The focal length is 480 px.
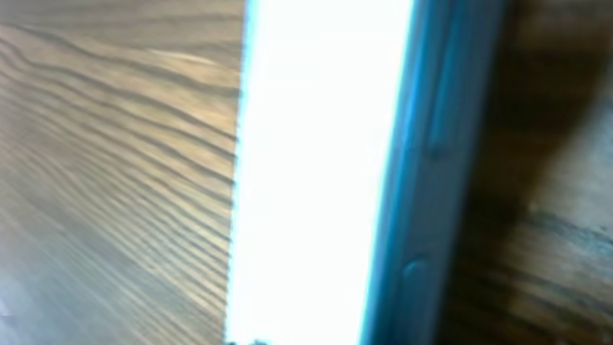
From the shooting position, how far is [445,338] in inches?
3.50

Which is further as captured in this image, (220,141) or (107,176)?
(107,176)

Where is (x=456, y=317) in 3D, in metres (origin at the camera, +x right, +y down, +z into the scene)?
(0.028, 0.027, 0.087)

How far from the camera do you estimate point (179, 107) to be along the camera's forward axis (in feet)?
0.454

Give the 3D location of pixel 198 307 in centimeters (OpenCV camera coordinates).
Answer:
(-3.3, 4.1, 14.4)

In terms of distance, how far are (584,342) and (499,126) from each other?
37 mm

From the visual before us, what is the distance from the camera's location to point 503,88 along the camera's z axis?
0.078 meters

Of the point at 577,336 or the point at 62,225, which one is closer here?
the point at 577,336

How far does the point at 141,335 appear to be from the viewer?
0.171 m

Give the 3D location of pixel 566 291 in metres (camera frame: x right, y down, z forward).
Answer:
(0.042, 0.019, 0.074)

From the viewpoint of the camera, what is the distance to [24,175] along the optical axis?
23.2 cm

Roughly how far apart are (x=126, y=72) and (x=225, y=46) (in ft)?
0.164

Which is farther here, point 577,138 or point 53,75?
point 53,75

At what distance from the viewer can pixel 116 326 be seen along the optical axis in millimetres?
184

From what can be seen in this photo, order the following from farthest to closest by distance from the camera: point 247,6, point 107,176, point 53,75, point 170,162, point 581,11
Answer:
point 53,75, point 107,176, point 170,162, point 247,6, point 581,11

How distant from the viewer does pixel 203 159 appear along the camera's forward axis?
5.27 inches

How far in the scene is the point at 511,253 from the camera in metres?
0.079

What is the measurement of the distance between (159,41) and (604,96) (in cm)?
11.7

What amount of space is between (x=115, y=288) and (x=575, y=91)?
0.549 feet

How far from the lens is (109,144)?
17.0 cm

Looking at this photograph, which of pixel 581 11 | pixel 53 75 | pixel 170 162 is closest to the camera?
pixel 581 11

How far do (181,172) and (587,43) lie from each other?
10.8 centimetres
